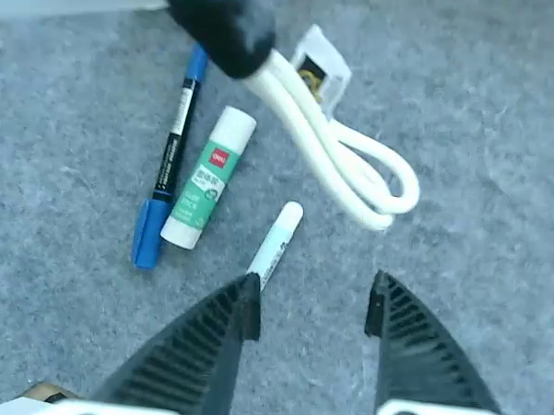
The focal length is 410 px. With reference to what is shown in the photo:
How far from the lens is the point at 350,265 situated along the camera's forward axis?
21.7 cm

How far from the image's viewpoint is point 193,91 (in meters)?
0.254

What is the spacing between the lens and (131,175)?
0.863 ft

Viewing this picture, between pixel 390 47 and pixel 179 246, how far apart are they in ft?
0.548

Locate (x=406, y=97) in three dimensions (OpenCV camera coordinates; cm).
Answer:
(7.1, -6.0, 22.6)

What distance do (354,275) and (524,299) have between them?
0.264ft

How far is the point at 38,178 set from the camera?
282mm

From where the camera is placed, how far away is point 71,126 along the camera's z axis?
0.284 meters

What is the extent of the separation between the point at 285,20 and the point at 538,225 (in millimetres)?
182

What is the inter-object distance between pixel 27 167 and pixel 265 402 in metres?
0.219

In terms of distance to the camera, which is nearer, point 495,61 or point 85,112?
point 495,61

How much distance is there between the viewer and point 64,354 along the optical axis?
0.834 ft

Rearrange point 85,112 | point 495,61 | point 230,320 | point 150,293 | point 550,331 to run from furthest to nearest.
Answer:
point 85,112, point 150,293, point 495,61, point 550,331, point 230,320

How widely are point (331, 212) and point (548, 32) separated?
5.84 inches

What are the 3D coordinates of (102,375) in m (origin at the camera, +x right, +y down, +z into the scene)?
(-0.101, 0.098, 0.245)

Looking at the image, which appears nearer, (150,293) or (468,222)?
(468,222)

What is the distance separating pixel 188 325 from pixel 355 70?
18.4 cm

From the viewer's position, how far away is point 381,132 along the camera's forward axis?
226 mm

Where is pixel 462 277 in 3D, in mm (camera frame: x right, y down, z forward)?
(91, 35, 202)

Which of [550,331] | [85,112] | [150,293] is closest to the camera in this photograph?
[550,331]

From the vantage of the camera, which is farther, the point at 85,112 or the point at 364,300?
the point at 85,112

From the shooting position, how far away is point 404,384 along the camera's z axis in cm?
8.2

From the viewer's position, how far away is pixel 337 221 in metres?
0.223
